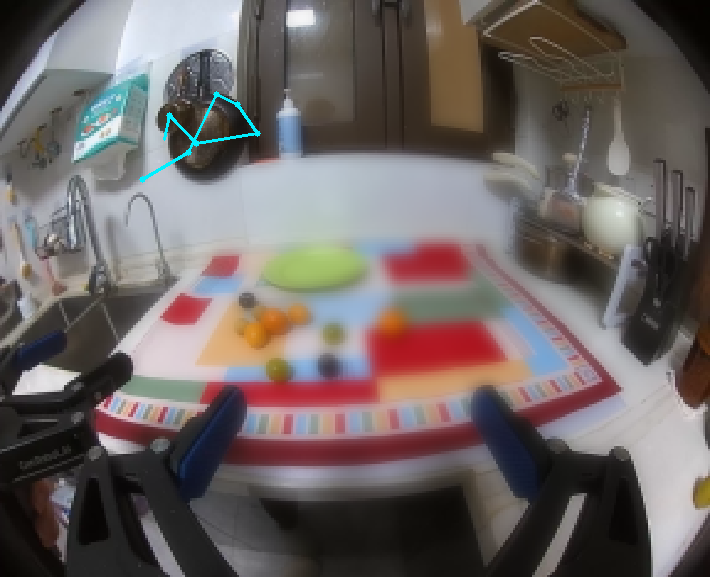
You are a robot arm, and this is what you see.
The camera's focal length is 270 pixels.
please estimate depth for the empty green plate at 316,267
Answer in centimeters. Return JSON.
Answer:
{"value_cm": 59.6}
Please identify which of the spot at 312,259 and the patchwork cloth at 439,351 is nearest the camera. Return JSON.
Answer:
{"value": "patchwork cloth at 439,351"}
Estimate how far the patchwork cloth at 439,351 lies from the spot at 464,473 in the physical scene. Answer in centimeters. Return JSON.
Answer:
{"value_cm": 17.6}
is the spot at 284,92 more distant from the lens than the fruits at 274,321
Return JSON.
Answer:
{"value": true}
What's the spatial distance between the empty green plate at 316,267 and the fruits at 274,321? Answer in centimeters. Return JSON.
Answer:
{"value_cm": 24.8}
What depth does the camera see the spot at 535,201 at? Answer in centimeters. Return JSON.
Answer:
{"value_cm": 61.2}
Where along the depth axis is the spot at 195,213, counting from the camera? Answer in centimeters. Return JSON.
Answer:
{"value_cm": 60.6}
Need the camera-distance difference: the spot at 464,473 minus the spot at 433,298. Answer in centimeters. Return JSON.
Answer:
{"value_cm": -27.8}
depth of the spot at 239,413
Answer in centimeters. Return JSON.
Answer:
{"value_cm": 9.7}
